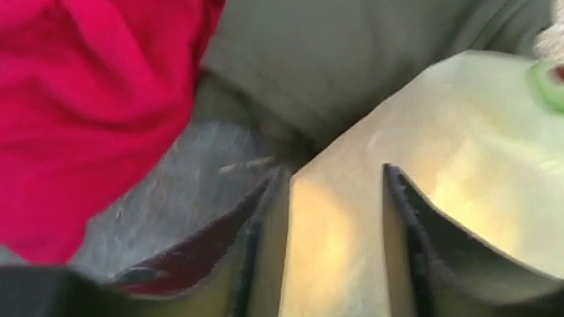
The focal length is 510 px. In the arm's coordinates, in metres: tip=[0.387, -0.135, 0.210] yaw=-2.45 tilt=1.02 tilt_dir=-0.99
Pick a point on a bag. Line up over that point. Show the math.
Bag: at (540, 177)
Going straight down, the gripper lands at: (290, 180)
Error right in the picture ≈ 0.087 m
Error up in the picture ≈ -0.001 m
Picture right, in the arm's axes = (cos(yaw), sin(yaw)) = (cos(-2.45), sin(-2.45)) = (-0.770, -0.638)
Picture up, in the arm's axes = (-sin(yaw), cos(yaw)) = (0.638, -0.770)
Move = error right × picture right + error up × picture up = 0.087 × (-0.770, -0.638) + (-0.001) × (0.638, -0.770) = (-0.068, -0.055) m
Goal = tip + move = (0.387, -0.135) + (-0.068, -0.055) = (0.319, -0.190) m
Distance to move = √((-0.068)² + (-0.055)²) = 0.087 m
Already lined up (within 0.02 m)? 0.087 ≥ 0.02, so no
